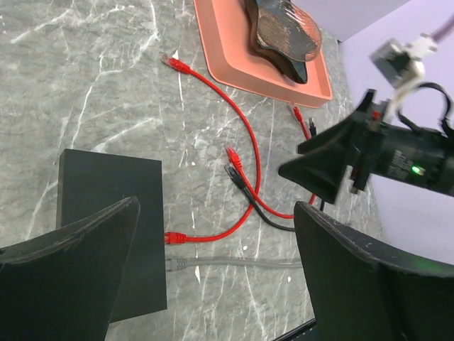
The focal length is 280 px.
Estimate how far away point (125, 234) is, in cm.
13.3
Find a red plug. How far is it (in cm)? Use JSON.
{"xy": [171, 62], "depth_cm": 38.7}
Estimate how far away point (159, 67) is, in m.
0.38
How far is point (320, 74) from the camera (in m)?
0.65
